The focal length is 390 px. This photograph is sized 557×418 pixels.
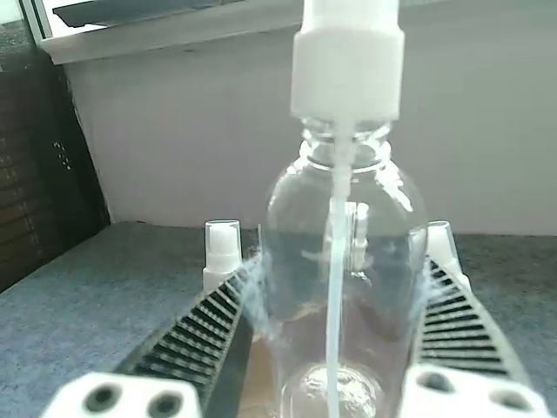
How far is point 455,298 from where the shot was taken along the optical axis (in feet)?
0.332

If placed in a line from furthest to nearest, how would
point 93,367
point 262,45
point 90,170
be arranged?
1. point 90,170
2. point 262,45
3. point 93,367

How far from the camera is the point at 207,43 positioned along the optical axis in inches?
17.63

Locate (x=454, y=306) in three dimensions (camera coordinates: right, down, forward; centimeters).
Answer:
(4.4, 2.5, 9.8)

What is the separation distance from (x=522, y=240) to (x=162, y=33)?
440 millimetres

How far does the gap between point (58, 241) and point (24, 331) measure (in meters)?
0.192

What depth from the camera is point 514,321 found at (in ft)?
0.997

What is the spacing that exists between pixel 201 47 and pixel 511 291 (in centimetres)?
40.1

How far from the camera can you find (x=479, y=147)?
401mm

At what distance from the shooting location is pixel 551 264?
36.2cm

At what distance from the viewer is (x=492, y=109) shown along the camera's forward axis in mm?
382

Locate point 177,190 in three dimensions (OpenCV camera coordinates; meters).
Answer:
(-0.140, -0.025, 0.550)

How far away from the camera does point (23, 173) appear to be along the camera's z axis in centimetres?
50.6

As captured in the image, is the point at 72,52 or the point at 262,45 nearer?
the point at 262,45

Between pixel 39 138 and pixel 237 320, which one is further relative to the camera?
pixel 39 138

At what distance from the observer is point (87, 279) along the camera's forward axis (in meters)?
0.470

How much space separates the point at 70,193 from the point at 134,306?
0.249m
